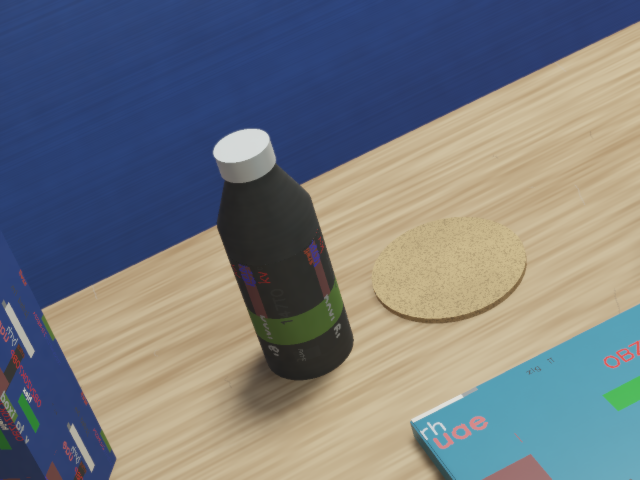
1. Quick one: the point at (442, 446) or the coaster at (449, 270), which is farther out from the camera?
coaster at (449, 270)
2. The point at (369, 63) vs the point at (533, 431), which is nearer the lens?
point at (533, 431)
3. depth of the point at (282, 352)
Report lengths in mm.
681
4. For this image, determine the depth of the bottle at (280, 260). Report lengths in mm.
639
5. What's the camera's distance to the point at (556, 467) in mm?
582
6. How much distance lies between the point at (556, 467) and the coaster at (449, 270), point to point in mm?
177
